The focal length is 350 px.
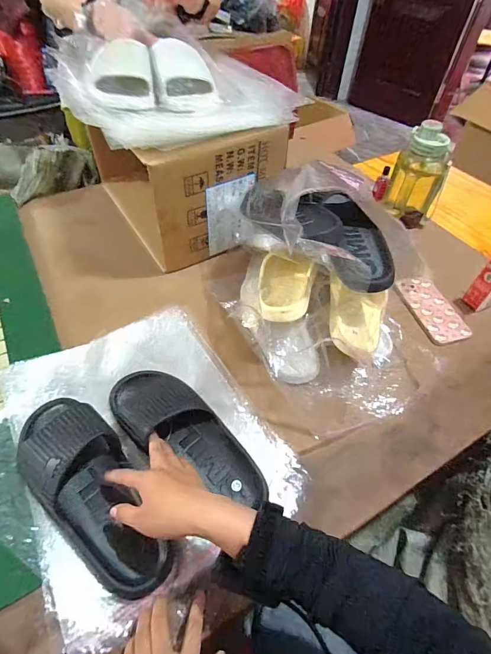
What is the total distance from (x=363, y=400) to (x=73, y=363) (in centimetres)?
47.0

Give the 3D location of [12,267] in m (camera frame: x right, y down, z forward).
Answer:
(-0.461, -0.118, 0.695)

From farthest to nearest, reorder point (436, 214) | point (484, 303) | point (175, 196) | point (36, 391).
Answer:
point (436, 214), point (484, 303), point (175, 196), point (36, 391)

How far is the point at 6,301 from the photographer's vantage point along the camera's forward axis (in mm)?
641

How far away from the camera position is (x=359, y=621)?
0.282 metres

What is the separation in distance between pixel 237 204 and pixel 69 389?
17.60 inches

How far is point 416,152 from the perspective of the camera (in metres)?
0.726

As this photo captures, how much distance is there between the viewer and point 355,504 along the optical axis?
48.1cm

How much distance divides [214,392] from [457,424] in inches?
15.02

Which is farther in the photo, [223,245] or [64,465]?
[223,245]

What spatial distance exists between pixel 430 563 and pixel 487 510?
0.150 meters

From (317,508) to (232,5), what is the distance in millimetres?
2377

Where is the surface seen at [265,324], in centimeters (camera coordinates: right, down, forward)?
(3.3, -0.4, 58.3)

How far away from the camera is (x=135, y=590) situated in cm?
39.3

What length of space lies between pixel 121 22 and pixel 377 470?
845 millimetres

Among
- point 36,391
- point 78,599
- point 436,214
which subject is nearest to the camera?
point 78,599

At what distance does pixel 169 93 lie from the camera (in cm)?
59.1

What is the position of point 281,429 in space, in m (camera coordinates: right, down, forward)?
(0.053, 0.150, 0.518)

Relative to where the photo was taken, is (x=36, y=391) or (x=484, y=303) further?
(x=484, y=303)

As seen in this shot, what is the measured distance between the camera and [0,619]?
376 millimetres

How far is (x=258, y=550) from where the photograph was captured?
319mm

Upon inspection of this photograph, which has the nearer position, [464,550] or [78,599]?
[78,599]

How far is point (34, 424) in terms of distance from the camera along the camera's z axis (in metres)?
0.471
